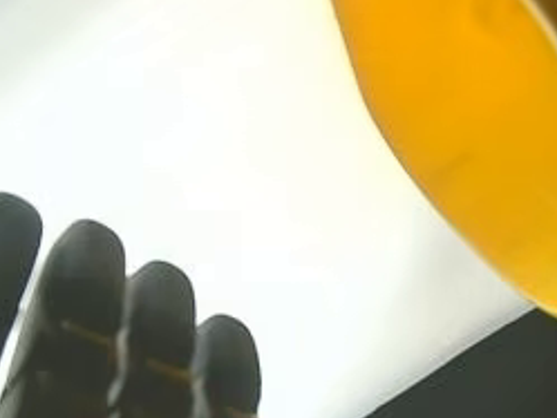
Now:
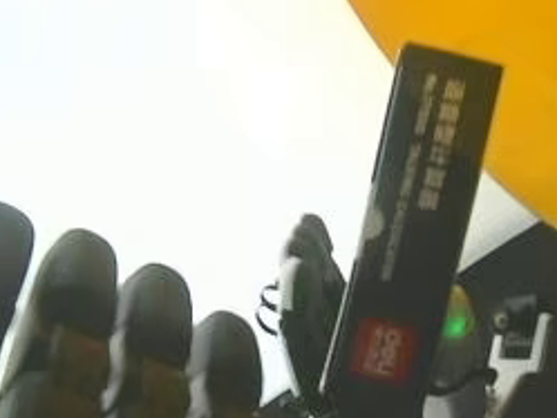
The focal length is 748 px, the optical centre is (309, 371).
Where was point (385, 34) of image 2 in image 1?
[401, 138]
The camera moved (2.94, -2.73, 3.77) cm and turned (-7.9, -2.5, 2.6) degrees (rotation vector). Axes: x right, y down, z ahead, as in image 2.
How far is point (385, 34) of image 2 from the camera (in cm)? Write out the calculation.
Match in image 1: (401, 138)
Lens distortion: small
Without the rotation = (401, 138) rotated by (7.9, 2.5, -2.6) degrees = (427, 12)
Disparity in x = 427 - 385 = 42 px
Pixels from centre = 427 - 309 = 118 px
Depth = (focal length * move right - pixels from centre * move ahead) / disparity = (748 * 2.94 - 118 * 3.77) / 42 = (2199.12 - 444.86) / 42 = 1754.26 / 42 = 41.8 cm
